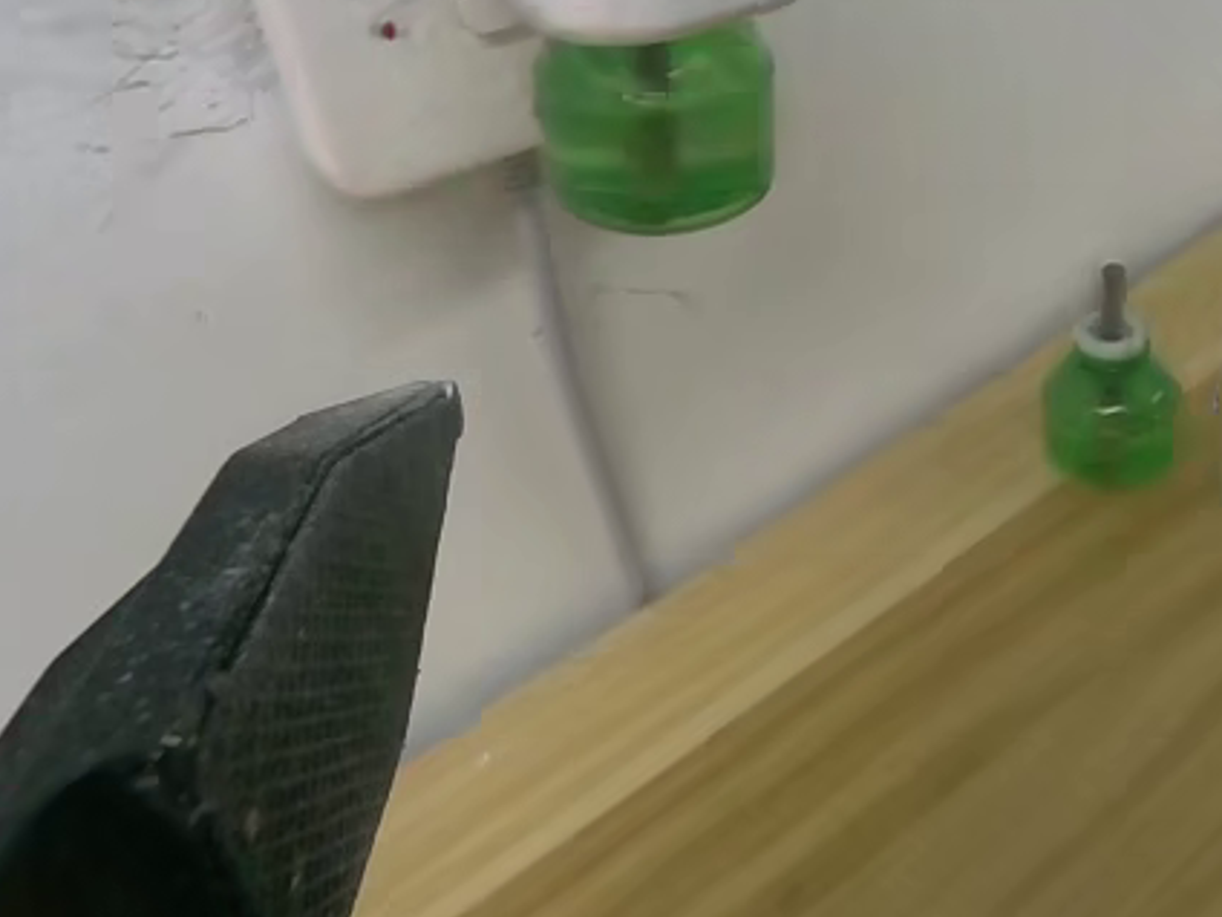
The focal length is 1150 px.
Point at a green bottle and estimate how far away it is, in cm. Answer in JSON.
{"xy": [658, 128], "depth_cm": 19.4}
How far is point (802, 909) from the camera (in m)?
0.278
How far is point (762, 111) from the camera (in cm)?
20.2
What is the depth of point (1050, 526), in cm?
35.7
